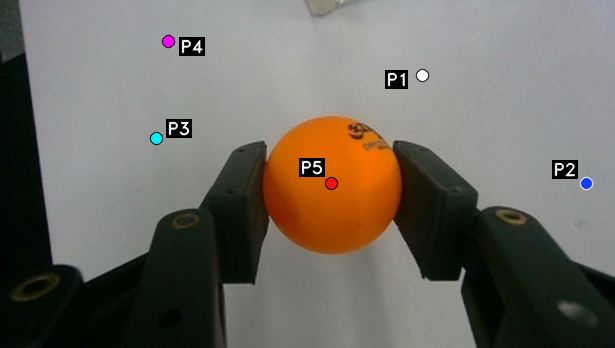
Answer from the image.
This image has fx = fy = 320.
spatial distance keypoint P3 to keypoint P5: 11.3 cm
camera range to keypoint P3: 16.2 cm
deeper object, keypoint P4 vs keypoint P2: Keypoint P4
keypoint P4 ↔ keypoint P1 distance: 13.3 cm
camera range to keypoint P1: 15.3 cm
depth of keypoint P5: 8.9 cm
